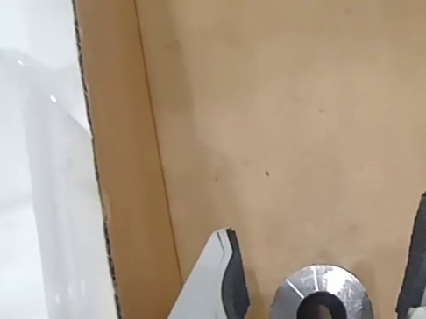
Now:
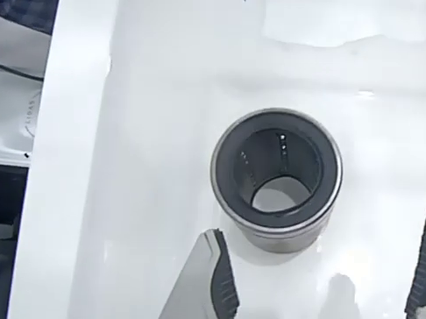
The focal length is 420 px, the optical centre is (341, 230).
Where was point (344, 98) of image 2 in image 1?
out of view
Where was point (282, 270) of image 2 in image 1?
out of view
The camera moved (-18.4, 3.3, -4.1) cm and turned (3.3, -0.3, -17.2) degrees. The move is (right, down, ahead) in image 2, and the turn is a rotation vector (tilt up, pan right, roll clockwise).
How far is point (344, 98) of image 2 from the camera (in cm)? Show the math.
Match in image 1: out of view, so can't triangulate
Depth by eye: about 24.2 cm
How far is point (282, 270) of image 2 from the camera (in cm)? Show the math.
Match in image 1: out of view, so can't triangulate
Depth by eye: about 22.4 cm
